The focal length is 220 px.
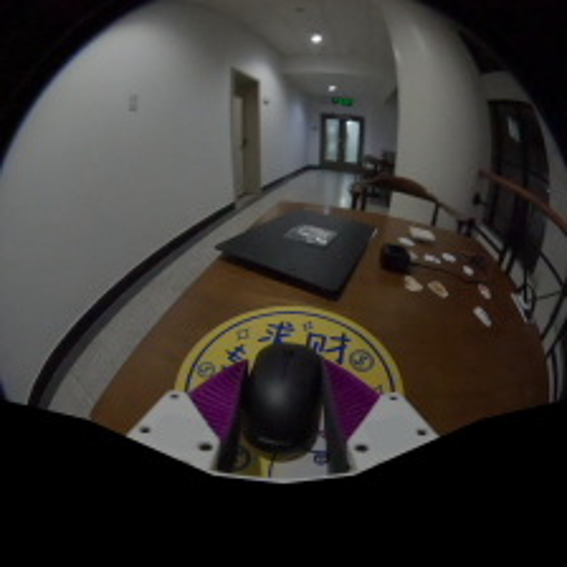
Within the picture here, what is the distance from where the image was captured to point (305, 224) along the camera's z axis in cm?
48.8

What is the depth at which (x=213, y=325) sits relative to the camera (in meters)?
0.255

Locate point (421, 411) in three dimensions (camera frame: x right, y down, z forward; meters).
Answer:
(0.134, 0.125, 0.155)

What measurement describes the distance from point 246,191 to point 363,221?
3.385 metres

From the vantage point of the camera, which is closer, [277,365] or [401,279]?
[277,365]

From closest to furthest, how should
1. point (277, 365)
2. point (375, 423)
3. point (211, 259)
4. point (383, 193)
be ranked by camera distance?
point (375, 423), point (277, 365), point (211, 259), point (383, 193)

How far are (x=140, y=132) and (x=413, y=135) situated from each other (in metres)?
2.040

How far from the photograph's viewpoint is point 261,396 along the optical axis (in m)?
0.122

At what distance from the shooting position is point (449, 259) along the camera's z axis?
0.400 metres

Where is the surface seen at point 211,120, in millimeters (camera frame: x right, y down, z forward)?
(-794, -1778, 1832)

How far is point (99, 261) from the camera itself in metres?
1.148

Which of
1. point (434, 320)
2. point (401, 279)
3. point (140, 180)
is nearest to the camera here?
point (434, 320)

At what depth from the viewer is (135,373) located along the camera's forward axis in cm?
18.8

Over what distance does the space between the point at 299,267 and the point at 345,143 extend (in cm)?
666.7

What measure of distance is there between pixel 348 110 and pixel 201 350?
6993 millimetres

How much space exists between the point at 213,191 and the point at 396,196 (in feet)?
6.402

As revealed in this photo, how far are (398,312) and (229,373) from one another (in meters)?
0.240

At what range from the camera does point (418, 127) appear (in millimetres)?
1038

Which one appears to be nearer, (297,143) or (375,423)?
(375,423)

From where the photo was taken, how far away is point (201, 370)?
200mm

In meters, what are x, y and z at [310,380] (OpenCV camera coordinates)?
(0.017, 0.063, 0.133)

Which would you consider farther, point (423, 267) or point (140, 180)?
point (140, 180)

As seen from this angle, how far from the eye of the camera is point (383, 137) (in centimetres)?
480.7
